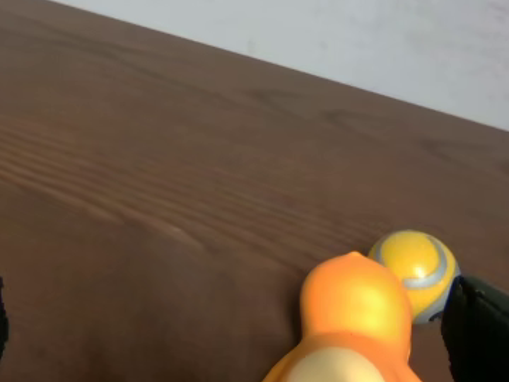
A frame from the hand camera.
Turning the picture 90 degrees clockwise into portrait, which half would hold the ball seen at <410, 252>, the top or bottom? Answer: Bottom
If this picture were rotated 90 degrees counterclockwise, which of the ball seen at <410, 252> or the orange toy seen at <348, 357> would be further left? Answer: The ball
